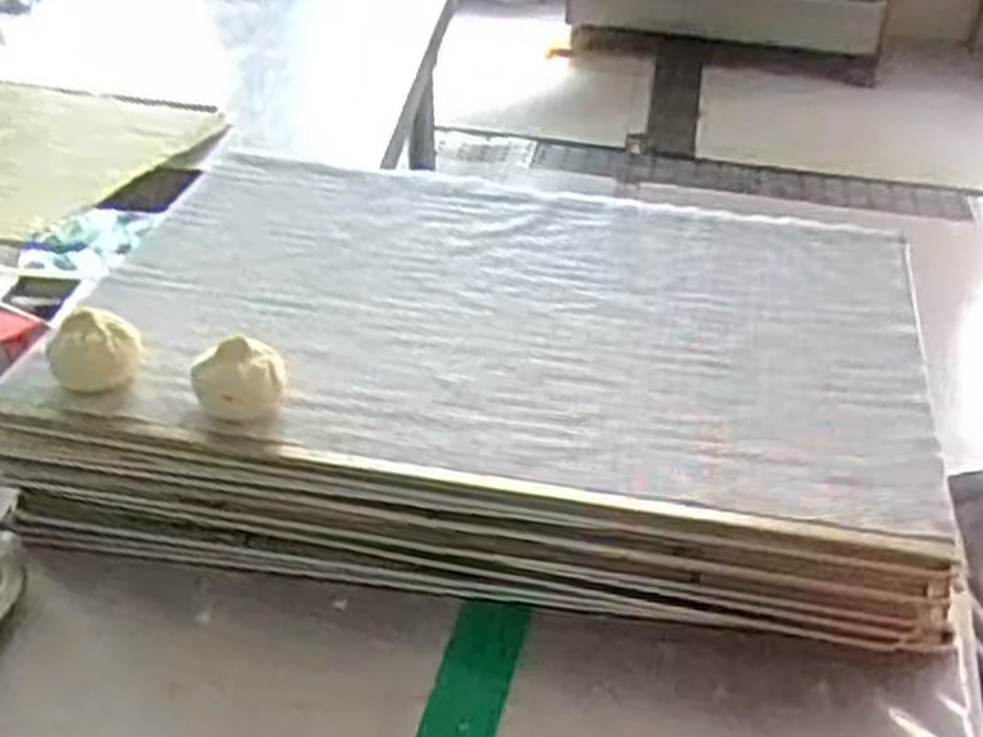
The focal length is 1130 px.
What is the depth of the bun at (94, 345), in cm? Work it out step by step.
Endpoints: (45, 350), (143, 350)
Actual span ≈ 6.1 cm
Span in the image = 143 − 45 = 98 px
Distance = focal length × actual span / span in the image = 1130 × 6.1 / 98 = 70.3 cm
